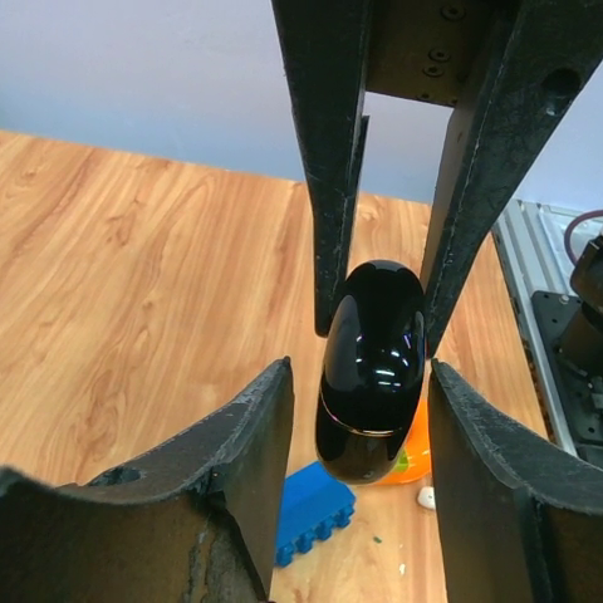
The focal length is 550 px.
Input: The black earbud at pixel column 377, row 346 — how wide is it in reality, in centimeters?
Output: Somewhere near 2.2 cm.
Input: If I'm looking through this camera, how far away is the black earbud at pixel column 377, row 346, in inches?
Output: Estimated at 4.7 in.
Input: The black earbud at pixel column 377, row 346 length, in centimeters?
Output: About 5.4 cm, I think.
